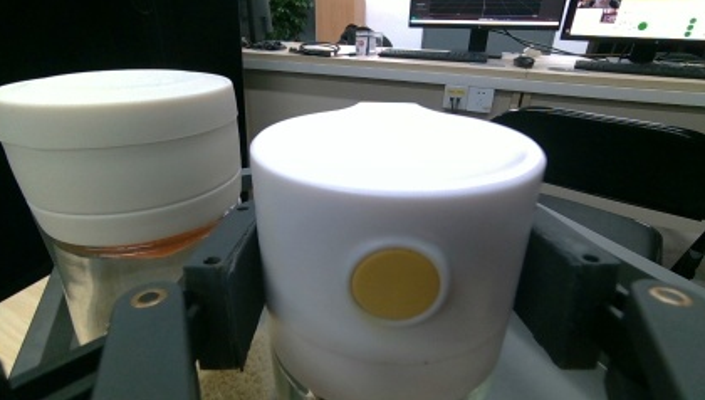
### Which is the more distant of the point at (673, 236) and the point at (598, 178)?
point at (673, 236)

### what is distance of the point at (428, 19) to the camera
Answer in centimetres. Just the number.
163.0

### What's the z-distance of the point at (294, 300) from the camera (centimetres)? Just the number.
7.3

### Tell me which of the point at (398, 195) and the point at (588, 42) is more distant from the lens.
point at (588, 42)

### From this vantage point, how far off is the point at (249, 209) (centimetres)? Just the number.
9.3

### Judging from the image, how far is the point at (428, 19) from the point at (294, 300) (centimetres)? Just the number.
179.8

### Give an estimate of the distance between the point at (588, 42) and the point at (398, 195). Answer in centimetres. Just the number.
183.9

